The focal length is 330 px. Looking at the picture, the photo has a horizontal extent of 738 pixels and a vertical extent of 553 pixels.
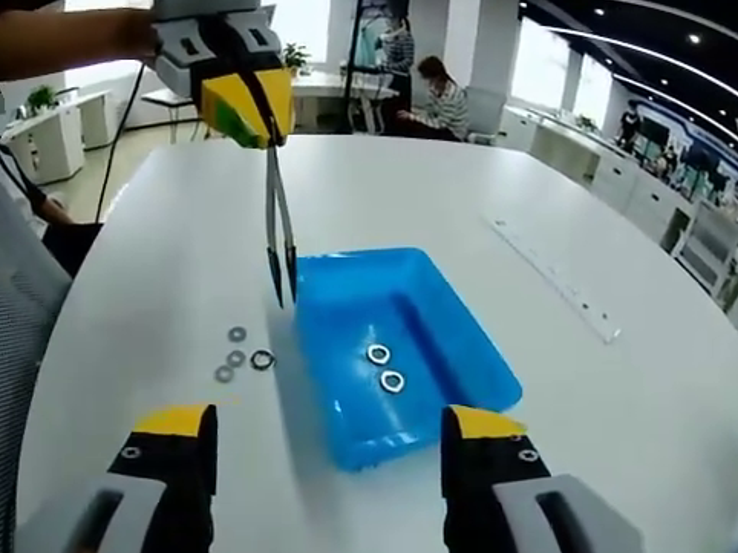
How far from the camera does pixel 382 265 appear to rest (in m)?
0.292

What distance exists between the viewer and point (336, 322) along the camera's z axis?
0.278 m

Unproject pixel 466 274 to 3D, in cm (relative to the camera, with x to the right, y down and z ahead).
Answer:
(11.4, -0.1, 36.8)

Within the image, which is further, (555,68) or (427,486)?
(555,68)

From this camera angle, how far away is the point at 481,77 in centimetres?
340.0

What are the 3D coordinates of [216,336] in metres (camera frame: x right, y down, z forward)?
(-0.125, 0.051, 0.245)

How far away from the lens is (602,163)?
76.51 inches

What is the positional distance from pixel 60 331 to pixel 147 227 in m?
0.195

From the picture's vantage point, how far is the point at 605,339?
0.310 meters

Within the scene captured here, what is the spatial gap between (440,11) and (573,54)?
2.740 m

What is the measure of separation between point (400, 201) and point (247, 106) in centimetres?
38.5

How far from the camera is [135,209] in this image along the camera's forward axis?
0.382 metres

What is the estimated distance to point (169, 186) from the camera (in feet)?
1.479

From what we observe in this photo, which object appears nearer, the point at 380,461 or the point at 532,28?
the point at 380,461

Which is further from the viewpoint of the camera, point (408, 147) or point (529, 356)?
point (408, 147)

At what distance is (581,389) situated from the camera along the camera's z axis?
0.820 feet

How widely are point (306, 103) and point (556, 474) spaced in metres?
3.087

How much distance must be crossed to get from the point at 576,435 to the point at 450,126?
227.4 centimetres

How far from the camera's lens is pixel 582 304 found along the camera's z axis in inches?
14.12

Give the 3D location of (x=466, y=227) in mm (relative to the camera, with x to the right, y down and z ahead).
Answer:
(146, -72, 465)

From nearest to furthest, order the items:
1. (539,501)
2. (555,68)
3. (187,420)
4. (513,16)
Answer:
(539,501) < (187,420) < (513,16) < (555,68)

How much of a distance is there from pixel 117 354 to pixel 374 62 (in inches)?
77.76

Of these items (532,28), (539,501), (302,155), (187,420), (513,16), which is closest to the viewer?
(539,501)
